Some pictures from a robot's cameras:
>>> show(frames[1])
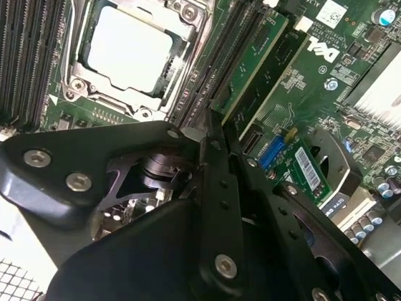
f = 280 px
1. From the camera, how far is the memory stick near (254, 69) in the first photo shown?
15.3 cm
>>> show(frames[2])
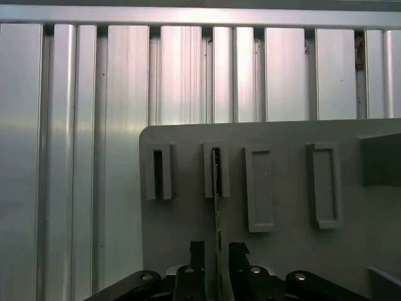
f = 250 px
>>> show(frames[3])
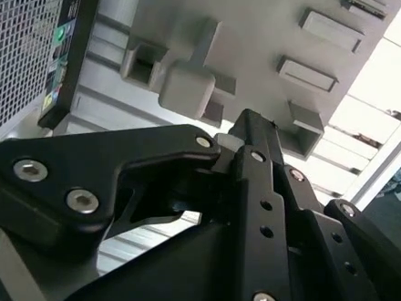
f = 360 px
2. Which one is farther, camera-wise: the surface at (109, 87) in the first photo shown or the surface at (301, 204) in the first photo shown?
the surface at (109, 87) in the first photo shown
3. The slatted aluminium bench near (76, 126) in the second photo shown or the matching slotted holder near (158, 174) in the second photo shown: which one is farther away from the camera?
the slatted aluminium bench
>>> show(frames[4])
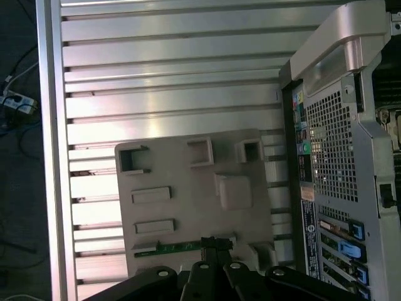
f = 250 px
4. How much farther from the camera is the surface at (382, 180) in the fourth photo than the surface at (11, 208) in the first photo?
13.6 cm
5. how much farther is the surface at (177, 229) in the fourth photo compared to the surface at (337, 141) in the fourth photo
9.8 cm
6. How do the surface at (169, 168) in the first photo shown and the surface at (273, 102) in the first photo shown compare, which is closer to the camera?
the surface at (169, 168) in the first photo shown
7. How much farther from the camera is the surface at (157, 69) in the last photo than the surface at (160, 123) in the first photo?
25.4 cm
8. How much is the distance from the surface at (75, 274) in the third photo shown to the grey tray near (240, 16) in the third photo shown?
29.5 cm
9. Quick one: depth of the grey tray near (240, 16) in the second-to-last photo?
32.3 cm
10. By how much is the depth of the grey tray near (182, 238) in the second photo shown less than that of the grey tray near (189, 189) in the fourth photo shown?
18.8 cm
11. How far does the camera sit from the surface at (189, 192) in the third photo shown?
11.8 cm
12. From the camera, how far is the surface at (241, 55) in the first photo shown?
16.9 cm
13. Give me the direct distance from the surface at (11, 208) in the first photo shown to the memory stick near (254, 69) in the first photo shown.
12.7 cm
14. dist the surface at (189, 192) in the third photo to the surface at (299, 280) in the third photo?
4.6 cm
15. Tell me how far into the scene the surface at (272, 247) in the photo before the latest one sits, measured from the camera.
8.1 cm
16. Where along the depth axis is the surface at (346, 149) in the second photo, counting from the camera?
17.9 cm
